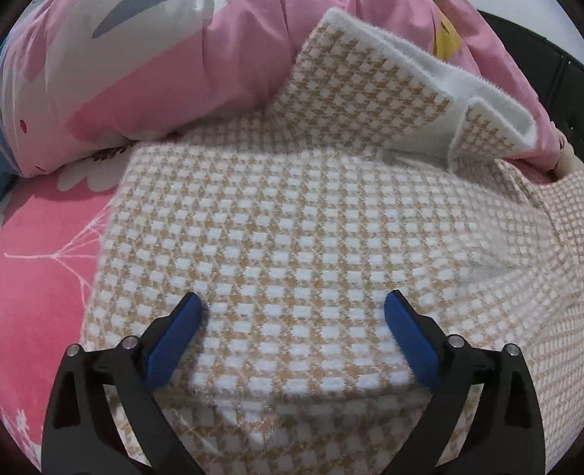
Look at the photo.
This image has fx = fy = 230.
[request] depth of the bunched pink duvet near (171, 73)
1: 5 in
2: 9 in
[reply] 1
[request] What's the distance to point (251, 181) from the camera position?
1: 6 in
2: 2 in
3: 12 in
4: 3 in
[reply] 1
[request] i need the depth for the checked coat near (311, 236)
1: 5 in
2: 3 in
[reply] 1
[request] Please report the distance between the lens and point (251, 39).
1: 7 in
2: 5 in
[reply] 2
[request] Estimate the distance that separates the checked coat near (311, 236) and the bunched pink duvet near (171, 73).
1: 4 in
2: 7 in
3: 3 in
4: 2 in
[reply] 2
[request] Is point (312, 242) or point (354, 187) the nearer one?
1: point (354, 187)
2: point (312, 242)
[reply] 2
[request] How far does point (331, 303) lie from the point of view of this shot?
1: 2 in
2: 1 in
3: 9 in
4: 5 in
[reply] 4
